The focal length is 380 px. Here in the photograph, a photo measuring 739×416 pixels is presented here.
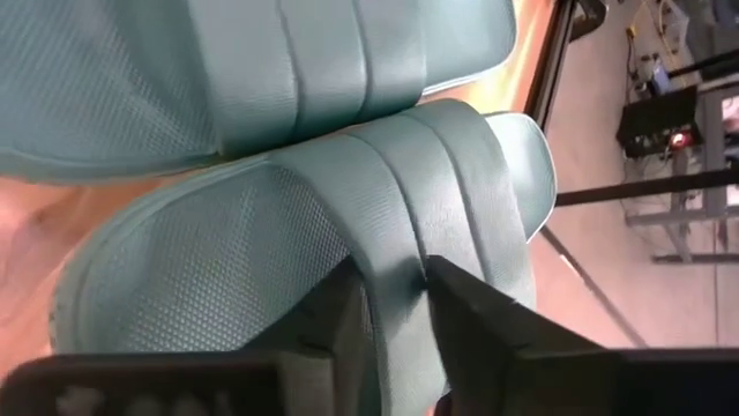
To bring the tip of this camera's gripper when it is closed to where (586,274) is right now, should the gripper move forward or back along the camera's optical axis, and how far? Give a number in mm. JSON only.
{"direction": "forward", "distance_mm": 2121}

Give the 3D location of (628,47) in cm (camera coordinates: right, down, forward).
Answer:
(229.6, -138.6, 327.7)

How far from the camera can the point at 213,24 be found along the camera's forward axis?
9.7cm

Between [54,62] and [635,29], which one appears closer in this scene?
[54,62]

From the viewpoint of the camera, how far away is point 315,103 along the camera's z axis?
117 mm

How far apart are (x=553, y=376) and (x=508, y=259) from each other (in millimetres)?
85

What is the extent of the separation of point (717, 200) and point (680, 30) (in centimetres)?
237.6

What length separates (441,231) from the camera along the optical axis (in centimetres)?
11.4

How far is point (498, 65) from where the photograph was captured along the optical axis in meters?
0.221

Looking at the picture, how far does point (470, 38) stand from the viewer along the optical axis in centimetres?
20.6

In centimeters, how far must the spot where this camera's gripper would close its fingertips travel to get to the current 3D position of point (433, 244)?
1.2

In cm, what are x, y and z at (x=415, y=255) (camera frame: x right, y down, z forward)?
(1.3, 1.4, 10.6)

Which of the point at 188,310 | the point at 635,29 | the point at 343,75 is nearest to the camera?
the point at 188,310

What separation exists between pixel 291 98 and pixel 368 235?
4.7 centimetres

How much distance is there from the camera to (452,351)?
0.284 ft

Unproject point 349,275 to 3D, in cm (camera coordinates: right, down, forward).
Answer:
(-0.4, 1.6, 8.9)

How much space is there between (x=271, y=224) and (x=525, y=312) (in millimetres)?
64

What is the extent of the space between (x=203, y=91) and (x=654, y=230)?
349.1 centimetres

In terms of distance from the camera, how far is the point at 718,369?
0.118 feet

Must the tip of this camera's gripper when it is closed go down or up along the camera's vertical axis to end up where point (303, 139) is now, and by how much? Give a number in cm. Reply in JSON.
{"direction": "up", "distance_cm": 4.1}

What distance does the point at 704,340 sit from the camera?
3.344 m

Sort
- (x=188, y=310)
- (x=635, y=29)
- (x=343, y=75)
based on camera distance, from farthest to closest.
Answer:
(x=635, y=29)
(x=343, y=75)
(x=188, y=310)

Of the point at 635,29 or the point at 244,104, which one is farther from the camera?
the point at 635,29

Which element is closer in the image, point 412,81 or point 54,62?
point 54,62

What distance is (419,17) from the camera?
0.132 metres

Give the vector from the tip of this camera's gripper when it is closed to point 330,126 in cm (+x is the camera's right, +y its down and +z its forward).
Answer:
(-2.3, -4.5, 1.9)
